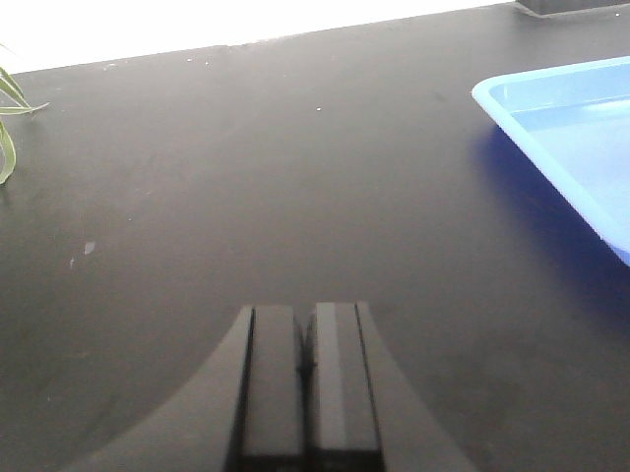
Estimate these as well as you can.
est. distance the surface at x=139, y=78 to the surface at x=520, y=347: 607 mm
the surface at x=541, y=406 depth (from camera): 224 mm
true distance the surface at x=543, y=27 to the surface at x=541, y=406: 572 mm
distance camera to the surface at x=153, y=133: 532 mm
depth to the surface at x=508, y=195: 354 mm
